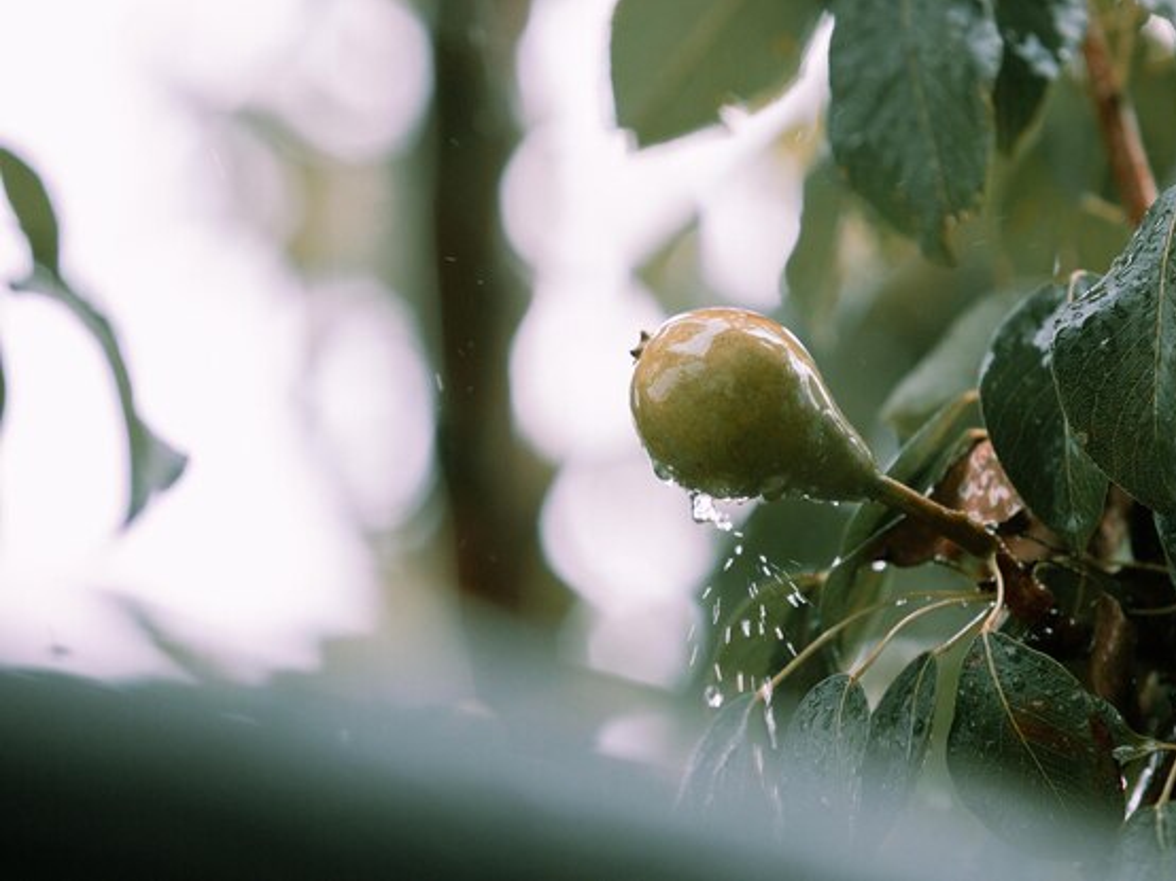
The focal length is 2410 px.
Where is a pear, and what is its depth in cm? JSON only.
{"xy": [761, 423], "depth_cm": 51.6}
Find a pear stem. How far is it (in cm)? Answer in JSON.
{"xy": [937, 516], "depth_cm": 54.3}
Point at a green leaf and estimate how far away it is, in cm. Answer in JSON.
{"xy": [1147, 340], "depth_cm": 49.6}
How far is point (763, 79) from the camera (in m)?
0.793
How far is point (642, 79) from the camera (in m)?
0.780
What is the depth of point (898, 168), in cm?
66.4
